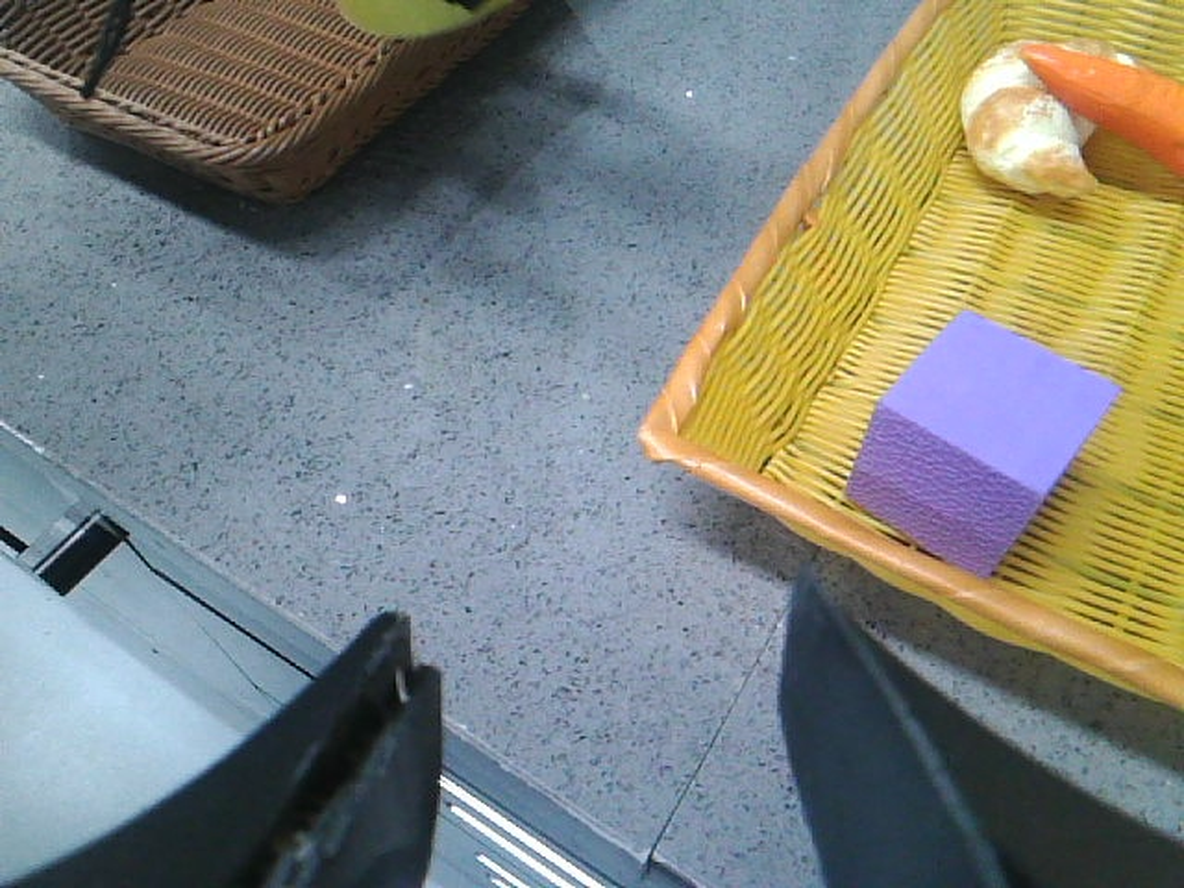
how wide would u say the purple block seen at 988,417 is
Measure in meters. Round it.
About 0.06 meters, judging by the image.
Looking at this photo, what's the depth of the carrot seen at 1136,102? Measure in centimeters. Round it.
About 41 centimeters.
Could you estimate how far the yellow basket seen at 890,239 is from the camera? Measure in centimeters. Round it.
The yellow basket seen at 890,239 sits about 43 centimeters away.
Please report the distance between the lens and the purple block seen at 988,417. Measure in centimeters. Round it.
Roughly 31 centimeters from the viewpoint.
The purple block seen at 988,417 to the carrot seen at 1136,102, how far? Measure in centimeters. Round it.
Around 21 centimeters, point to point.
